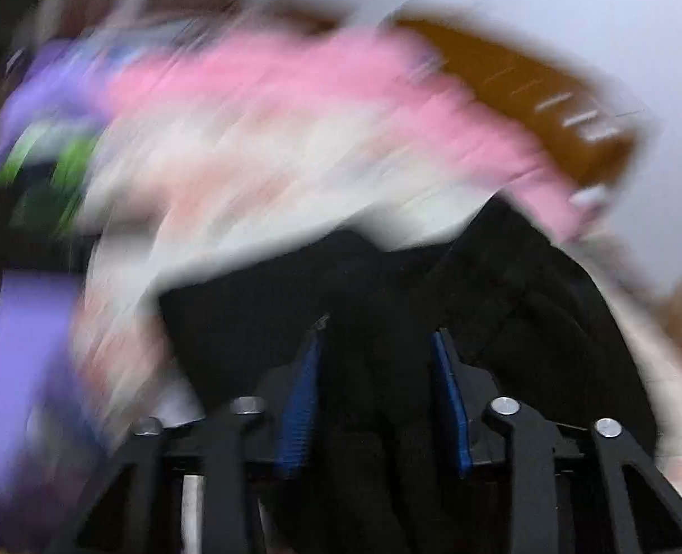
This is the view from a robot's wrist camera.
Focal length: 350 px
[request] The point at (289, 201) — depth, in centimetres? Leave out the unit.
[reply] 35.5
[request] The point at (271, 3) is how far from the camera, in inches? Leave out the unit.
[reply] 121.6
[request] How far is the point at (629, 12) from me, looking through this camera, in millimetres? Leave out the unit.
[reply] 861
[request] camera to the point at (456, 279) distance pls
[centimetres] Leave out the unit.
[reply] 22.8
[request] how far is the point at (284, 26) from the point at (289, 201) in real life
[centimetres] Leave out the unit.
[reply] 300.3
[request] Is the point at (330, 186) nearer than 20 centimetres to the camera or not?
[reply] no
